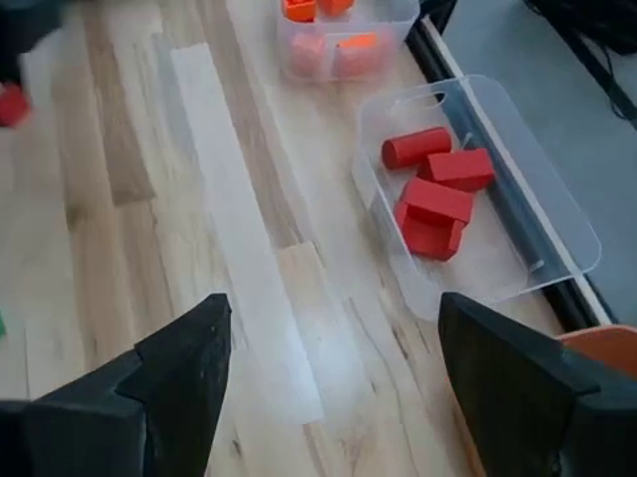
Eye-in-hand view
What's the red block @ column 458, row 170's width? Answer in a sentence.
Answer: The red block @ column 458, row 170 is roughly 1.4 inches across.
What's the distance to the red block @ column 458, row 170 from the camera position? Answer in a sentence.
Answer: The range from the camera to the red block @ column 458, row 170 is 15.8 inches.
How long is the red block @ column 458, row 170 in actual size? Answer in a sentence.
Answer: The length of the red block @ column 458, row 170 is about 2.7 inches.
